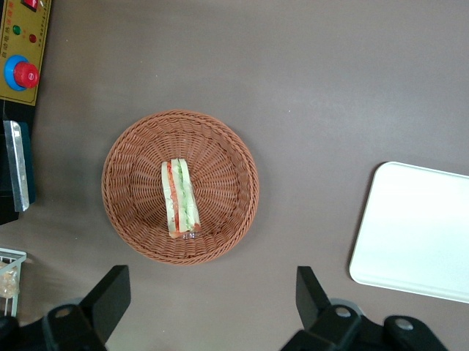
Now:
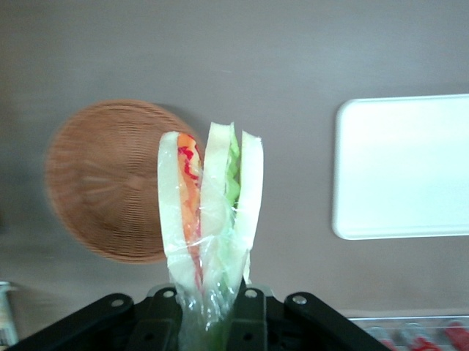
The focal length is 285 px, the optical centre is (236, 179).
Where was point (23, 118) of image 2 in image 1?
[96, 105]
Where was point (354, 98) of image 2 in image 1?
[391, 160]
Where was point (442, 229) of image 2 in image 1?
[442, 292]
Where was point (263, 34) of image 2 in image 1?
[327, 89]
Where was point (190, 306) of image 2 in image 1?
moved
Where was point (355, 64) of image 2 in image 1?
[397, 132]
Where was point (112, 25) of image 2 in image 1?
[202, 48]
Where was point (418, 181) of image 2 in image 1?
[429, 244]
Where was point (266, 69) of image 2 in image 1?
[323, 117]
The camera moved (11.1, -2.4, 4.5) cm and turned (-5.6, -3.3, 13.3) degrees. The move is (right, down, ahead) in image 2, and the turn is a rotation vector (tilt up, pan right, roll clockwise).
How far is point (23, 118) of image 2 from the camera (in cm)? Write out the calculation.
Same point in image 1: (96, 105)
Lens distortion: small
With the camera's turn undone = (96, 105) rotated by (5.6, 3.3, -13.3) degrees = (96, 110)
Disparity in x = 96 − 23 = 73 px
Pixels from centre = 96 − 236 = -140 px
Depth = (focal length × move right − pixels from centre × move ahead) / disparity = (285 × 11.1 − (-140) × 4.5) / 73 = (3163.5 − (-630)) / 73 = 3793.5 / 73 = 52.0 cm
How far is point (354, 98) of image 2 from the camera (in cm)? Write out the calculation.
Same point in image 1: (391, 160)
Lens distortion: small
With the camera's turn undone = (391, 160) rotated by (5.6, 3.3, -13.3) degrees = (403, 92)
Disparity in x = 403 − 354 = 49 px
Pixels from centre = 403 − 236 = 167 px
Depth = (focal length × move right − pixels from centre × move ahead) / disparity = (285 × 11.1 − 167 × 4.5) / 49 = (3163.5 − 751.5) / 49 = 2412 / 49 = 49.2 cm
